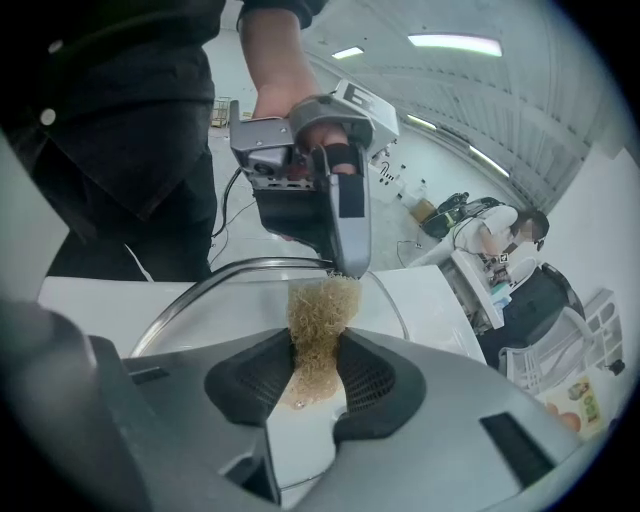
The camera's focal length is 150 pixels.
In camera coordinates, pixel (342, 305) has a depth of 3.9 inches.
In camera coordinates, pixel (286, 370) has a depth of 3.6 inches.
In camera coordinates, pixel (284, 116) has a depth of 4.0 inches.
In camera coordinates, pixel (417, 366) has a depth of 1.9 inches.
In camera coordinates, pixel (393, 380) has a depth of 1.8 inches.
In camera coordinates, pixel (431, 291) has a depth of 11.3 inches.
